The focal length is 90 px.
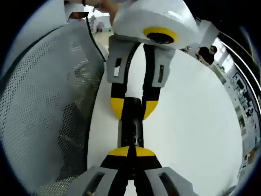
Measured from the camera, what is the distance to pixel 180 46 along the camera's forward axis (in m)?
0.072

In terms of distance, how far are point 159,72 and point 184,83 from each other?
0.224 meters

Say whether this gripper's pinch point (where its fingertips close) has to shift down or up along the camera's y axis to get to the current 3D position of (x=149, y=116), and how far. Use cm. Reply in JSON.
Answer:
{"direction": "up", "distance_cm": 3.0}

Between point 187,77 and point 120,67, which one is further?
point 187,77

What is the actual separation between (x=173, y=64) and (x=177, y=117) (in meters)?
0.283

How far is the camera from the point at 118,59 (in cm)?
11.1

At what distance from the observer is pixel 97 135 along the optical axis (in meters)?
0.140

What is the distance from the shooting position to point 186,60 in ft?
1.447

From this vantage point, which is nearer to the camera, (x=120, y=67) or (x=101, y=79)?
(x=120, y=67)

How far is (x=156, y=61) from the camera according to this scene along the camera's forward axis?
0.363 feet

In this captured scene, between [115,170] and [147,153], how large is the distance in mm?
48

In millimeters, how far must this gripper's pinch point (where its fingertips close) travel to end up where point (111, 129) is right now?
53

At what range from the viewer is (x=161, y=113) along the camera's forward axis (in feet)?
0.615

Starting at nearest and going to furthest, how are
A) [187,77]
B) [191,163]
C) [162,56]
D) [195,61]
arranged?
1. [162,56]
2. [191,163]
3. [187,77]
4. [195,61]

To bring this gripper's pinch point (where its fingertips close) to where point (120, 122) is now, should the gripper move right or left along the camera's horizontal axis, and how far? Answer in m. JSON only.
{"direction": "left", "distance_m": 0.030}

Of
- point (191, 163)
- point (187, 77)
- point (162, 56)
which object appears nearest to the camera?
point (162, 56)

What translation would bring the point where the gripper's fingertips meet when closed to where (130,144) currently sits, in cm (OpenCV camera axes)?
(-1.2, 1.3, 0.8)

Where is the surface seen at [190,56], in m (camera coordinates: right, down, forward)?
(0.556, -0.450, 0.570)

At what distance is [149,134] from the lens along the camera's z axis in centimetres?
15.8

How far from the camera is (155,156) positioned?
3.00 inches

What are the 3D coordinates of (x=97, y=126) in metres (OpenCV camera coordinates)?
(-0.062, 0.042, 0.149)

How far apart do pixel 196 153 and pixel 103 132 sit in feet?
0.741

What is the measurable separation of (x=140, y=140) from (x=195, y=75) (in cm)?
44.6

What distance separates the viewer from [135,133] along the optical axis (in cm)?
14.8

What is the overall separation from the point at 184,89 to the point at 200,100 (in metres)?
0.085

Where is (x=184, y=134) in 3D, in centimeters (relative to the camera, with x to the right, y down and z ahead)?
(12.6, 7.1, 16.8)

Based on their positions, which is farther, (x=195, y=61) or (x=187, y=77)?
(x=195, y=61)
